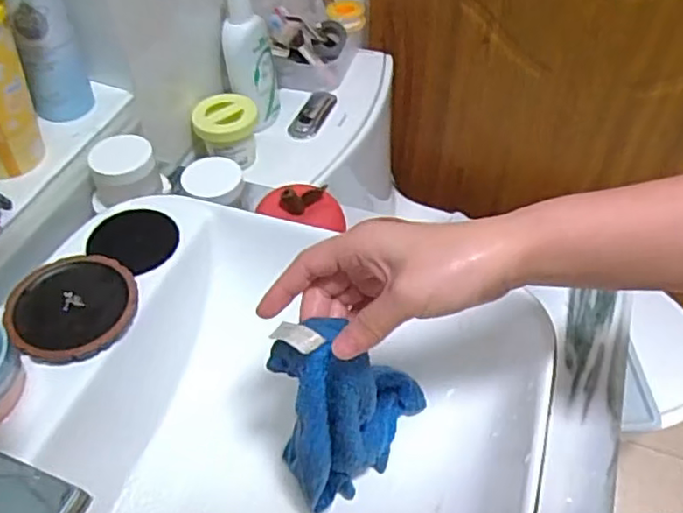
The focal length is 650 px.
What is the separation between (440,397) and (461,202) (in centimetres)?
87.6

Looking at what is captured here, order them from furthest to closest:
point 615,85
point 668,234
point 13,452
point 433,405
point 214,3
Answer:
point 615,85 → point 214,3 → point 433,405 → point 13,452 → point 668,234

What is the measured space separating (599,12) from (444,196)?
454 millimetres

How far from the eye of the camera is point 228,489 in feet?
1.655

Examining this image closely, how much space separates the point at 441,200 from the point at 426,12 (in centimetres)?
39.0

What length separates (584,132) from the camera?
1161 mm

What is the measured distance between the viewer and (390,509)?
18.43 inches

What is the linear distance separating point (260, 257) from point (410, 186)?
0.829 metres

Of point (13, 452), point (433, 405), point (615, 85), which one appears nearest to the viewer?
point (13, 452)

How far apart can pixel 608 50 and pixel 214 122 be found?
65.1 cm

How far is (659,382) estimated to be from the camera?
3.264 ft

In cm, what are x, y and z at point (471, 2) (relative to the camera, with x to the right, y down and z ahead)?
(21.1, -41.1, 105.1)

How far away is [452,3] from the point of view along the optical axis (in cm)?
106.1

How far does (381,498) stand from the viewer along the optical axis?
475 mm

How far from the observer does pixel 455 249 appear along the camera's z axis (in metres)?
0.333

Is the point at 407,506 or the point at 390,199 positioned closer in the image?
the point at 407,506

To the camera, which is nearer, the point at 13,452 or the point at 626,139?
the point at 13,452

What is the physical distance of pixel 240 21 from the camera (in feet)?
2.669

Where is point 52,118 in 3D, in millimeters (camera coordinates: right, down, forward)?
(-300, -143, 675)

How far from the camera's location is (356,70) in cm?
102.5

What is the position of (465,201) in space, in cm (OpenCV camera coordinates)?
(25.4, -11.2, 132.8)

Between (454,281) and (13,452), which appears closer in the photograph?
(454,281)

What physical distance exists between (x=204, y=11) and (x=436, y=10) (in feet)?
1.365
